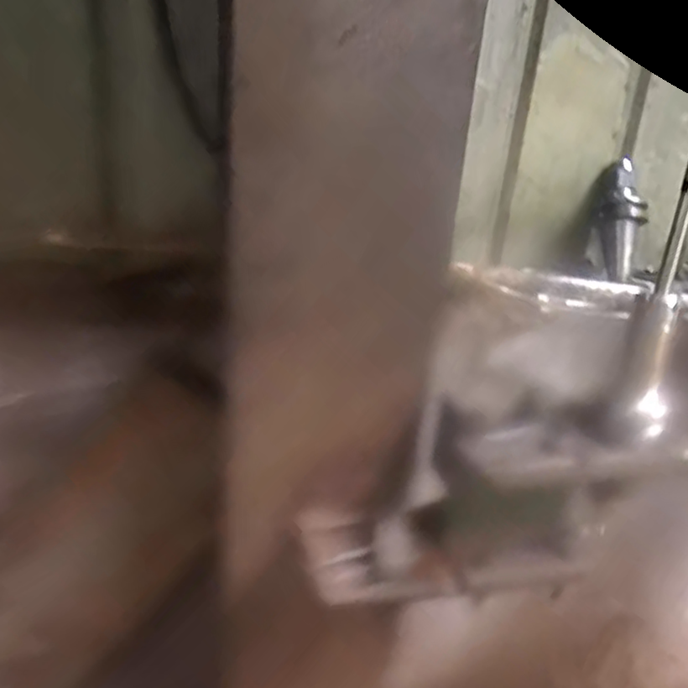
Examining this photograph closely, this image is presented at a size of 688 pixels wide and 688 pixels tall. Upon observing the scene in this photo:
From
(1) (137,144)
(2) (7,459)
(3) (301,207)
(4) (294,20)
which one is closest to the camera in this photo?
(4) (294,20)

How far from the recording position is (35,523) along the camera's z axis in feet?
3.085

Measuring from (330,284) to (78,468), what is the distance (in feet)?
1.876

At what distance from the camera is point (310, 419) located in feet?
2.222

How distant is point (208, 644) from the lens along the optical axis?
114.5 centimetres

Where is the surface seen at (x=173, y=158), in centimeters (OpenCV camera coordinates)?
(-29.7, -32.2, 107.4)

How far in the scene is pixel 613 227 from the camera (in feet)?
3.502

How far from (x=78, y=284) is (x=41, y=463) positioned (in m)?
0.342

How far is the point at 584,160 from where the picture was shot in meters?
1.118

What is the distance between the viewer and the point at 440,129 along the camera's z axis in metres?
0.560

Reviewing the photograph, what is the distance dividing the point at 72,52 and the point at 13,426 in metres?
0.672

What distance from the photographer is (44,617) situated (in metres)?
1.024

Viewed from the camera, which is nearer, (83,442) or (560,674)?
(83,442)

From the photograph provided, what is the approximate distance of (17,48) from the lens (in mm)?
986

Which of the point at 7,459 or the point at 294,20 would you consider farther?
the point at 7,459

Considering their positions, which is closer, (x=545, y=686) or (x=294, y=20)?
(x=294, y=20)

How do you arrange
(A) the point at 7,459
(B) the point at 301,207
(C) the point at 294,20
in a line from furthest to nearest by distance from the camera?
(A) the point at 7,459
(B) the point at 301,207
(C) the point at 294,20

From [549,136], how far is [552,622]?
981 mm

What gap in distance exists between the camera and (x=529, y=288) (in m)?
1.018

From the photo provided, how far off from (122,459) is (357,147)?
2.116 feet

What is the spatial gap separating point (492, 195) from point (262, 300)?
65.7 centimetres

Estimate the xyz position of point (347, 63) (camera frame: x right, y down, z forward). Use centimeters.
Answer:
(0.3, -23.7, 52.2)

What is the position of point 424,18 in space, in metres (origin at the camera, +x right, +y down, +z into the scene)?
(0.068, -0.276, 0.524)
